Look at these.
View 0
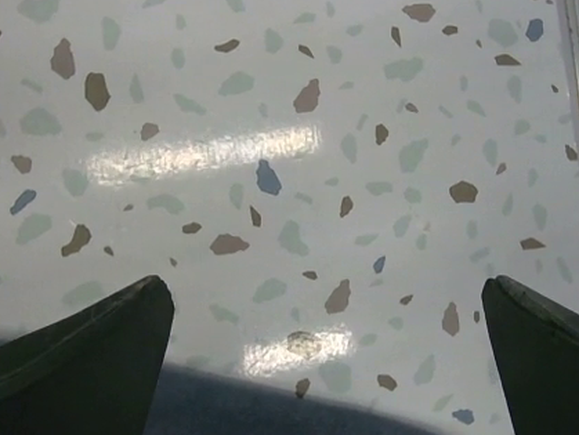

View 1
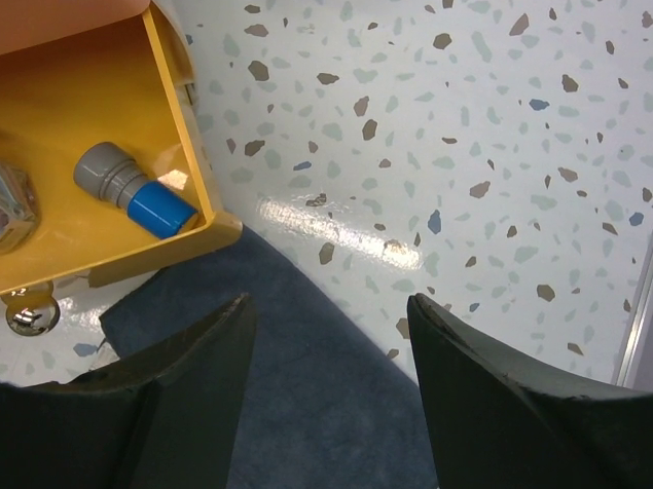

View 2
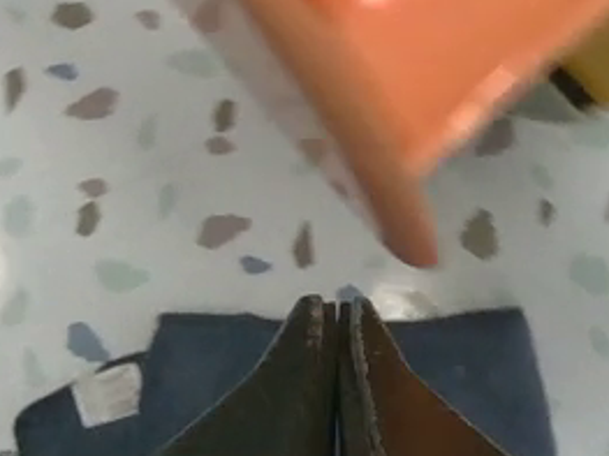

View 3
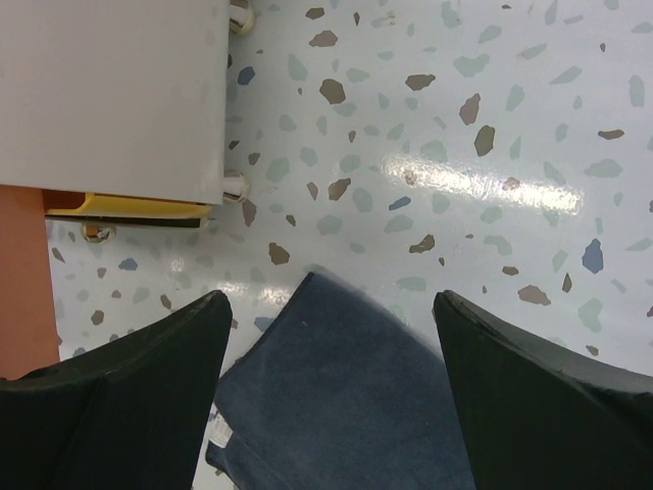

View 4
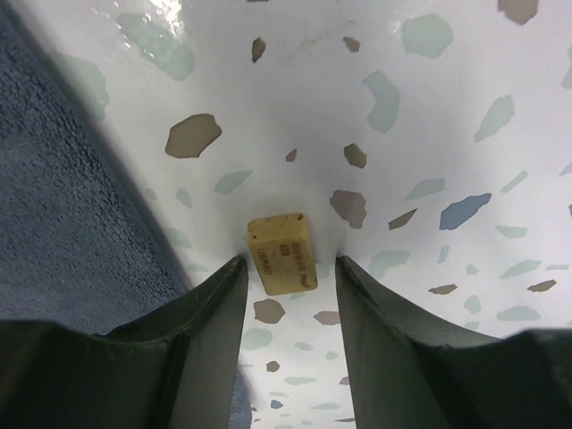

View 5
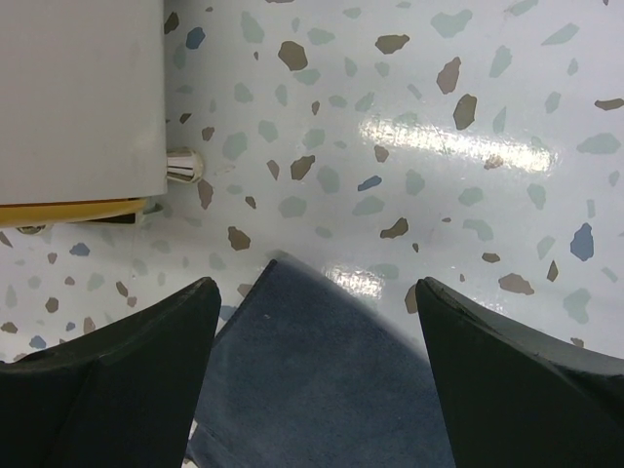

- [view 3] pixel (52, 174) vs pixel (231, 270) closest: pixel (52, 174)
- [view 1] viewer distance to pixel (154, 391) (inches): 2.7
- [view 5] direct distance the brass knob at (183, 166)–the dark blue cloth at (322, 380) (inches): 6.8
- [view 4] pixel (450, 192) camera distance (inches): 5.1
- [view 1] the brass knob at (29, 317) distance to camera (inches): 8.1
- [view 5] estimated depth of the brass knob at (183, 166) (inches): 10.1
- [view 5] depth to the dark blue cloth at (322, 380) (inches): 10.4
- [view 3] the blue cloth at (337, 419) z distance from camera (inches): 11.8
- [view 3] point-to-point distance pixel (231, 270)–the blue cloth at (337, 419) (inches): 5.6
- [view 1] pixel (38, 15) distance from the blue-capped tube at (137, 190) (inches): 3.5
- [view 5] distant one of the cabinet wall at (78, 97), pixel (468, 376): cabinet wall at (78, 97)
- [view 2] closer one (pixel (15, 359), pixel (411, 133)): pixel (411, 133)
